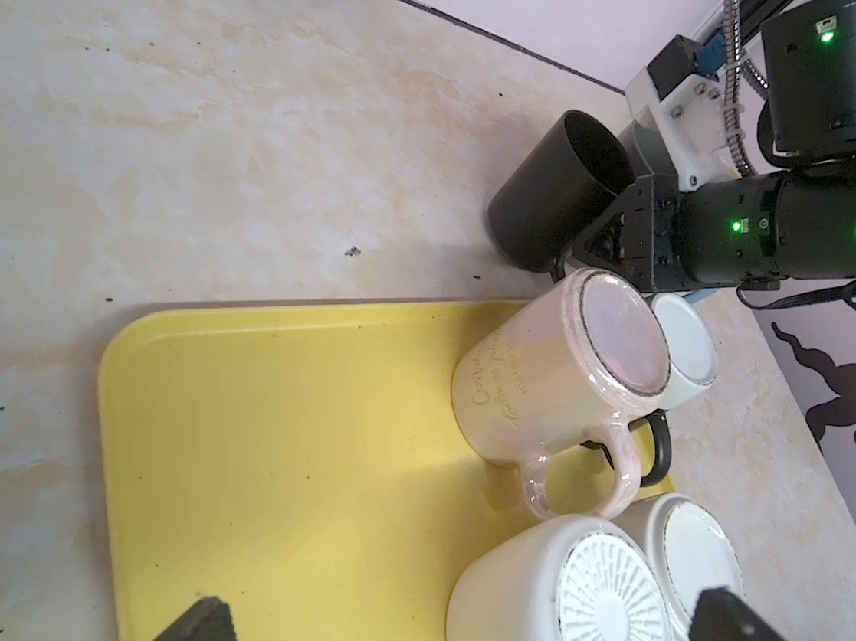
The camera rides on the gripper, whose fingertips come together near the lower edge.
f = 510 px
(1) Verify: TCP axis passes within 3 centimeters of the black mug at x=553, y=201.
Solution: No.
